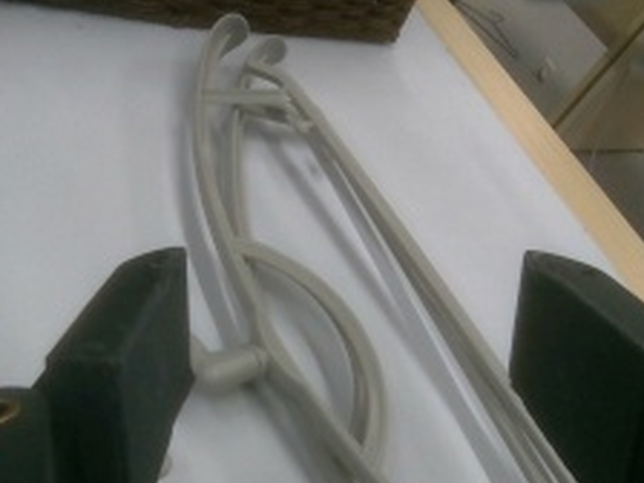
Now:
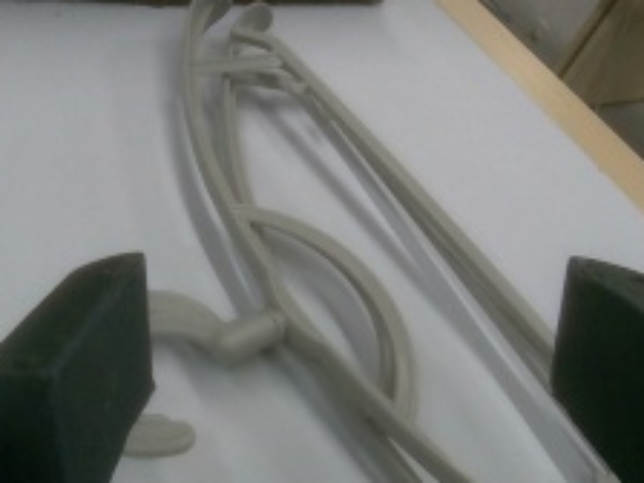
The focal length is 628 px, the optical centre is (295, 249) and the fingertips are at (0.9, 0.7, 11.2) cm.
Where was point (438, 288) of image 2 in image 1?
[417, 337]
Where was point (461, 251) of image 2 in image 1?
[441, 302]
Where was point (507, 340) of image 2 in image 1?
[478, 395]
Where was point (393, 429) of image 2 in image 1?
[358, 473]
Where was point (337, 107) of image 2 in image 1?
[339, 148]
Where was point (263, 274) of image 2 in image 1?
[251, 309]
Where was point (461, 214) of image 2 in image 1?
[446, 264]
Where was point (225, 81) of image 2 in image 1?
[234, 112]
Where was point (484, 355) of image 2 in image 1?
[454, 406]
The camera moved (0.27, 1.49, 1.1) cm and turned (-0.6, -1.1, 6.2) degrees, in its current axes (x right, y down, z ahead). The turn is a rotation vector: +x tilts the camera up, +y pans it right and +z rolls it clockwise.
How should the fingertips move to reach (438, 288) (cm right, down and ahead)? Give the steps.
Same point in image 1: (417, 337)
Lens distortion: small
Without the rotation = (417, 337) rotated by (0.6, 1.1, -6.2) degrees = (438, 316)
Parallax in y = 316 - 288 = 28 px
Pixels from centre = 316 - 249 = 67 px
Depth = (focal length * move down - pixels from centre * move ahead) / parallax = (628 * 1.49 - 67 * 1.1) / 28 = (935.72 - 73.7) / 28 = 862.02 / 28 = 30.8 cm
Right of the camera = (x - centre x) * depth / focal length = (438 - 295) * 30.8 / 628 = 7.0 cm
Down from the camera = (y - centre y) * depth / focal length = (288 - 249) * 30.8 / 628 = 1.9 cm
From the fingertips = (right, down, depth) - fingertips = (7.0, 1.9, 30.8) - (0.9, 0.7, 11.2) = (6.1, 1.2, 19.6) cm
Between the fingers? no
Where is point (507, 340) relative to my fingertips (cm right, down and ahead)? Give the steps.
Same point in image 1: (478, 395)
Lens distortion: small
Without the rotation = (478, 395) rotated by (0.6, 1.1, -6.2) degrees = (505, 368)
Parallax in y = 368 - 340 = 28 px
Pixels from centre = 368 - 249 = 119 px
Depth = (focal length * move down - pixels from centre * move ahead) / parallax = (628 * 1.49 - 119 * 1.1) / 28 = (935.72 - 130.9) / 28 = 804.82 / 28 = 28.7 cm
Right of the camera = (x - centre x) * depth / focal length = (507 - 295) * 28.7 / 628 = 9.7 cm
Down from the camera = (y - centre y) * depth / focal length = (340 - 249) * 28.7 / 628 = 4.2 cm
From the fingertips = (right, down, depth) - fingertips = (9.7, 4.2, 28.7) - (0.9, 0.7, 11.2) = (8.8, 3.5, 17.5) cm
Between the fingers? no
